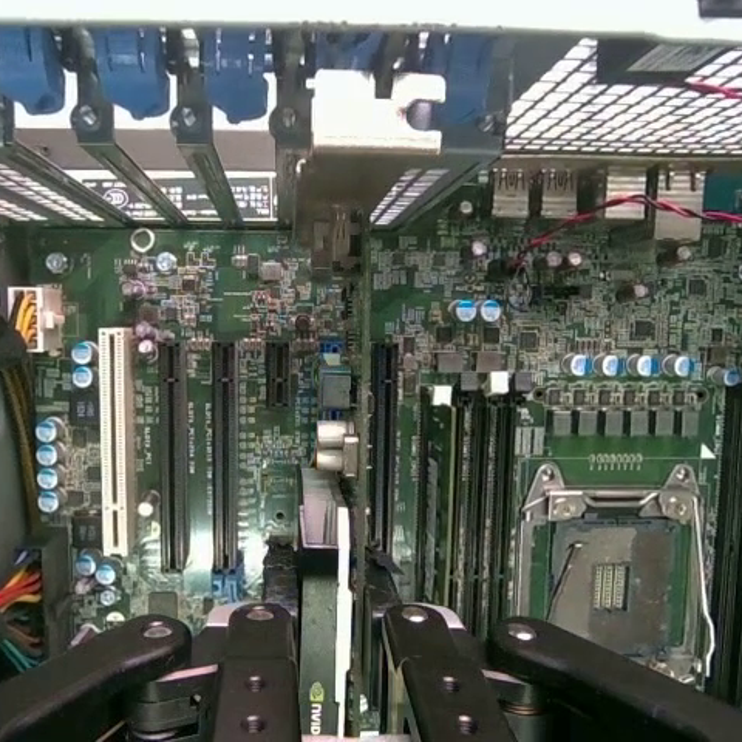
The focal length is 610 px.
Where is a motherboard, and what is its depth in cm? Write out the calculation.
Location: (512, 416)
Endpoints: (37, 394), (724, 453)
Size in the image = √((724 − 37)² + (453 − 394)²) = 690 px
True size ≈ 27.6 cm
Depth = focal length × true size ÷ size in the image = 610 × 27.6 ÷ 690 = 24.4 cm
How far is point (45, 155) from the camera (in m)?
0.14
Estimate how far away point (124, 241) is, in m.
0.23
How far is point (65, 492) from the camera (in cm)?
23.7
